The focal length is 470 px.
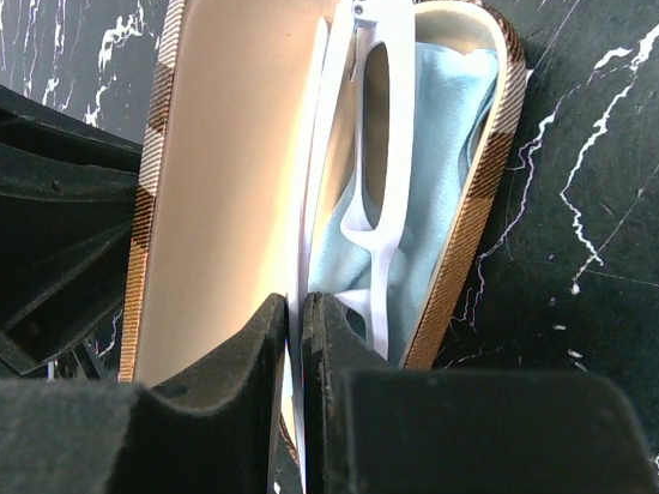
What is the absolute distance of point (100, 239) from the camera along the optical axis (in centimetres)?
13.7

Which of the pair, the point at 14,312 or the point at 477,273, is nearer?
the point at 14,312

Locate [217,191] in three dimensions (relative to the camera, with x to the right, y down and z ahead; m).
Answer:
(-0.032, -0.016, 0.135)

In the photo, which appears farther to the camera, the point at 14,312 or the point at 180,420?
the point at 14,312

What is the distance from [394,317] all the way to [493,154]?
0.053 metres

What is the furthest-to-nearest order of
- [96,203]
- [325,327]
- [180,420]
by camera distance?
[96,203]
[325,327]
[180,420]

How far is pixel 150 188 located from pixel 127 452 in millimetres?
103

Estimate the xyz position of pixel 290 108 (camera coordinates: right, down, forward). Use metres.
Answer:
(-0.011, -0.040, 0.136)

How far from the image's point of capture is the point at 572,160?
0.124 meters

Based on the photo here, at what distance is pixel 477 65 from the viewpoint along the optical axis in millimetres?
129

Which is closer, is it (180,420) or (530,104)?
(180,420)

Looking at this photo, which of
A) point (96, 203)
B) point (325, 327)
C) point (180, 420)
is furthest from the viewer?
point (96, 203)

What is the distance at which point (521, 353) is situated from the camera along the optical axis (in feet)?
0.450

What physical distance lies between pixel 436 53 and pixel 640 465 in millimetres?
127

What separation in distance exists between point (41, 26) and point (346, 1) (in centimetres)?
37.5

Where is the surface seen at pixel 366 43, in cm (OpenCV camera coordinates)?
(0.9, -5.2, 12.1)

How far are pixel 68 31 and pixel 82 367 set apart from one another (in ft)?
0.843

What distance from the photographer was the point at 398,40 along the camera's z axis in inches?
4.37

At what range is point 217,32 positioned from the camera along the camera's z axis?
11.7cm

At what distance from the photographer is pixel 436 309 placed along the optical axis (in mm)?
125

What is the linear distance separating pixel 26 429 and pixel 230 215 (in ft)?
0.365

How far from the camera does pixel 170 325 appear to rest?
13.9 cm

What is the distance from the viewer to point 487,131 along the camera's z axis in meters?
0.110
